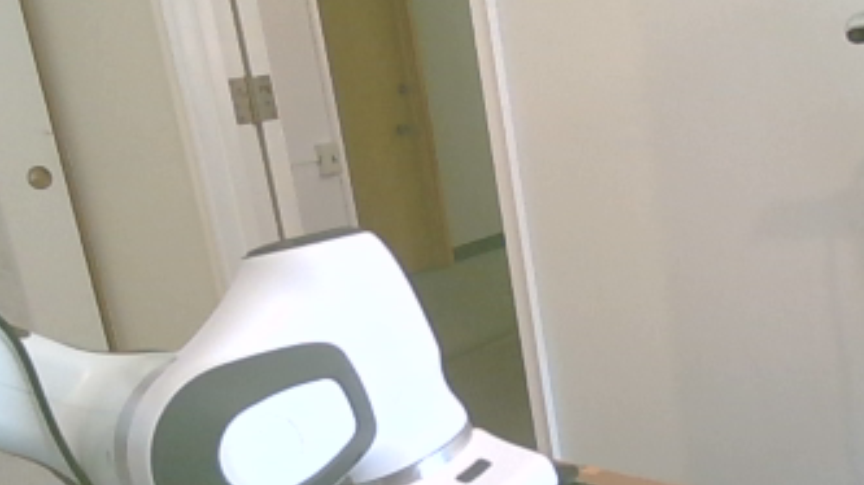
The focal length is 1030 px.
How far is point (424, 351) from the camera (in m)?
0.55
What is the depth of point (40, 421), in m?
0.53
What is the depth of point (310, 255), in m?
0.52
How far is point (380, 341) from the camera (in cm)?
53.4
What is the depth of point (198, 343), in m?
0.51
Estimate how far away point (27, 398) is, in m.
0.52
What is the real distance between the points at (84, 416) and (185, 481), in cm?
11.2
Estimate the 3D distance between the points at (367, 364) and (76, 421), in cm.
15.7
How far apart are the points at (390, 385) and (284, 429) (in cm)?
7.0
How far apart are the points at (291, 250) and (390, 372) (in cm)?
8.0
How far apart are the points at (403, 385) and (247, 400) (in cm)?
9.3
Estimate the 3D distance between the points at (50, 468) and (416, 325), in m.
0.20
